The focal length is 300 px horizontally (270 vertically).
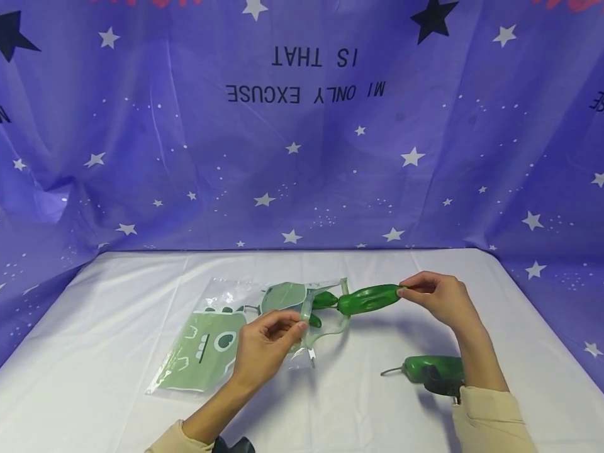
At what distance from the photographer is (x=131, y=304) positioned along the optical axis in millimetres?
616

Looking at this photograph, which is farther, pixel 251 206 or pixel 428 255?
pixel 428 255

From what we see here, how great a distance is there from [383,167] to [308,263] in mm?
309

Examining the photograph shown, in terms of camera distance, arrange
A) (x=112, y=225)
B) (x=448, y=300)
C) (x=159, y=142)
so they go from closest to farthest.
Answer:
(x=448, y=300)
(x=159, y=142)
(x=112, y=225)

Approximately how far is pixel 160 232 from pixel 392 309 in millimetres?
551

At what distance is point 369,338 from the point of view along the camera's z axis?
1.811 feet

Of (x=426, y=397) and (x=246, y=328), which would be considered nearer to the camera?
(x=246, y=328)

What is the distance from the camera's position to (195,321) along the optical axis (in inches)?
22.70

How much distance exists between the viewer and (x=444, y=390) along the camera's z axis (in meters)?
0.398

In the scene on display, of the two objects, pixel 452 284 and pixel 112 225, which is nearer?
pixel 452 284

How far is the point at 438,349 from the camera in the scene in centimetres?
53.0

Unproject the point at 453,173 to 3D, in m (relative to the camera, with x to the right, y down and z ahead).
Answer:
(0.313, -0.122, 0.609)

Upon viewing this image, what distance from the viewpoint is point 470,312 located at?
41.1 cm

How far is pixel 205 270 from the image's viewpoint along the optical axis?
27.13 inches

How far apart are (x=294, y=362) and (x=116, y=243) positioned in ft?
1.814

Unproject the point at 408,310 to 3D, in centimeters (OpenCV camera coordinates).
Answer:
(21.9, 19.1, 60.5)

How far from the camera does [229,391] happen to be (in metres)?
0.362

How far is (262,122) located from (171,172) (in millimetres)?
214

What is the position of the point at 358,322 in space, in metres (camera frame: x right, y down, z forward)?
(0.112, 0.214, 0.586)

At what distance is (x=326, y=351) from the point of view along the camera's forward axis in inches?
20.75

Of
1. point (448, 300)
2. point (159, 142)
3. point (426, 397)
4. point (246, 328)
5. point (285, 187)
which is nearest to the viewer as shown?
point (246, 328)

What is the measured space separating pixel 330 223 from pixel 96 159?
48.4 cm

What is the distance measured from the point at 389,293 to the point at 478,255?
383 millimetres
